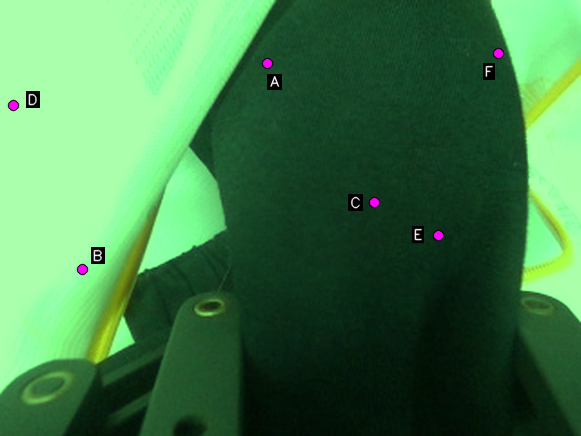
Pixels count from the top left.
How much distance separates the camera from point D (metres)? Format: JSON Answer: {"estimate_m": 0.116}
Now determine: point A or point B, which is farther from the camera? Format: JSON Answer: {"estimate": "point B"}
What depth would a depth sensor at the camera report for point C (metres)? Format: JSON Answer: {"estimate_m": 0.062}
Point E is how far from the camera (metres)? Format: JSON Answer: {"estimate_m": 0.062}
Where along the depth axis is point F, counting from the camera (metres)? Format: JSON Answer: {"estimate_m": 0.060}
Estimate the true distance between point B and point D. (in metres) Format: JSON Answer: {"estimate_m": 0.055}
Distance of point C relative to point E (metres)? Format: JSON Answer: {"estimate_m": 0.012}
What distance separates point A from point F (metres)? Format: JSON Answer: {"estimate_m": 0.038}
